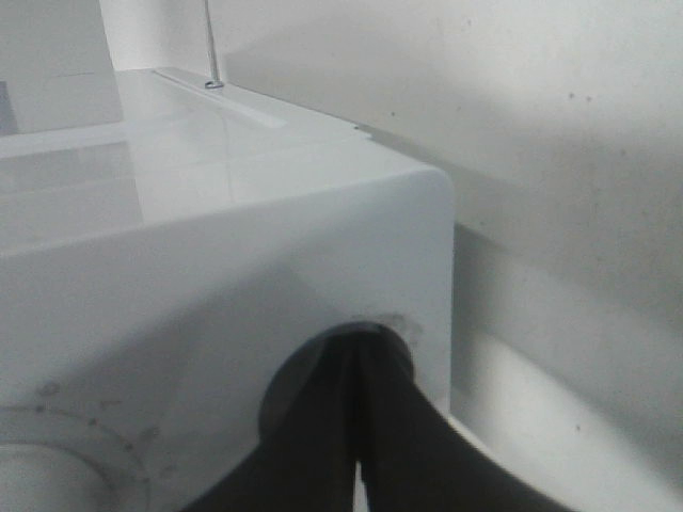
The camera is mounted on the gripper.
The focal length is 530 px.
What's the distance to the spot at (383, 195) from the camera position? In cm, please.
10 centimeters.
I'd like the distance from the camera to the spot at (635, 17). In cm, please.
Somewhere near 8 centimeters.
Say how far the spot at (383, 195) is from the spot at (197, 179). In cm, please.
Approximately 4 centimeters.
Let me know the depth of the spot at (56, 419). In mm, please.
Somewhere near 80 millimeters.
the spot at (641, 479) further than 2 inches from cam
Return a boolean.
true
